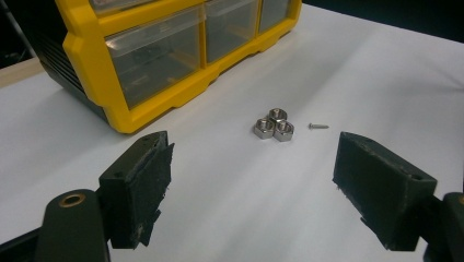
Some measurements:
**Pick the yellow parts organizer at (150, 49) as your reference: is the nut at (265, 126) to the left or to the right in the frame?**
Right.

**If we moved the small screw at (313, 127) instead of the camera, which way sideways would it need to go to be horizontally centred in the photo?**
Left.

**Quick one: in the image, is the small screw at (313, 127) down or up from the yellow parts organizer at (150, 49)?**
Down.

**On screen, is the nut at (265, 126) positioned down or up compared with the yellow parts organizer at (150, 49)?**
Down.

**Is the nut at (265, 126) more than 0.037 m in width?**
No.

